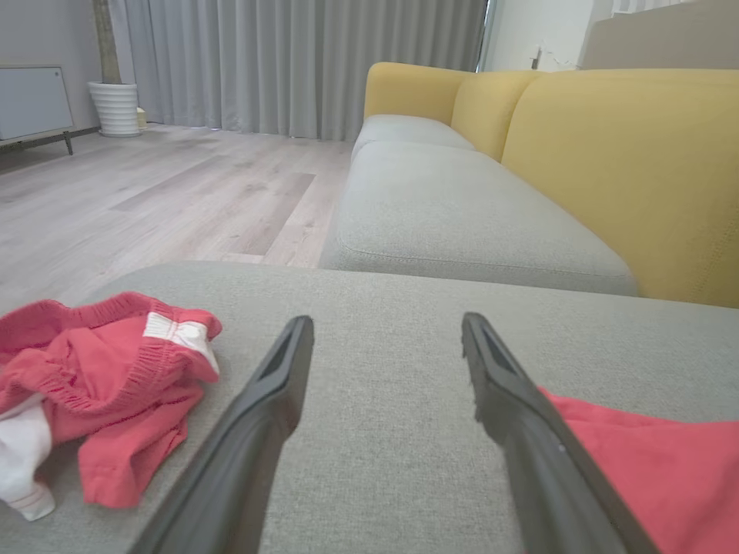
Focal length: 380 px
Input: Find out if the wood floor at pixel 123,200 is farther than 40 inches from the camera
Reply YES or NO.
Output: YES
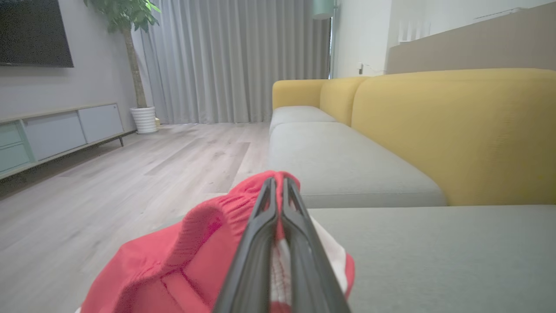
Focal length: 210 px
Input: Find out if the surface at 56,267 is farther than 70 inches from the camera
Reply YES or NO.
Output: NO
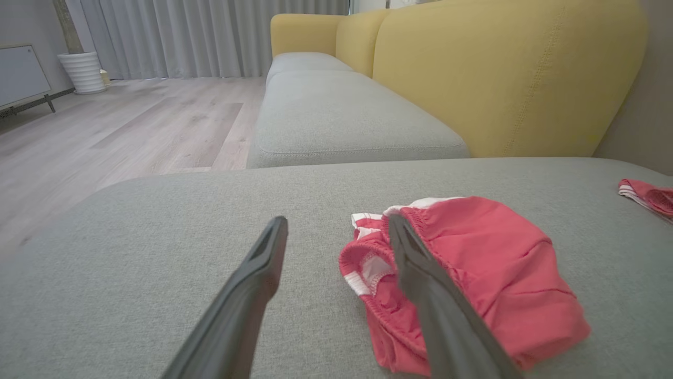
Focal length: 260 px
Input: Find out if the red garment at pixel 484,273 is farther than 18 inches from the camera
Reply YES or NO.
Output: NO
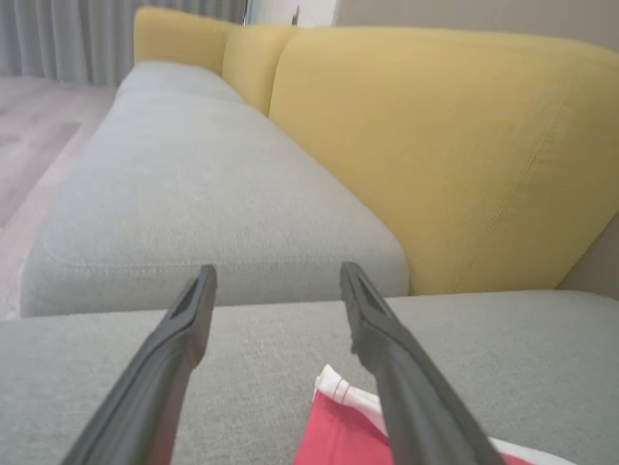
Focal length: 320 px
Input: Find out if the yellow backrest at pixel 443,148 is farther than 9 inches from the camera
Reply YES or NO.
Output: YES
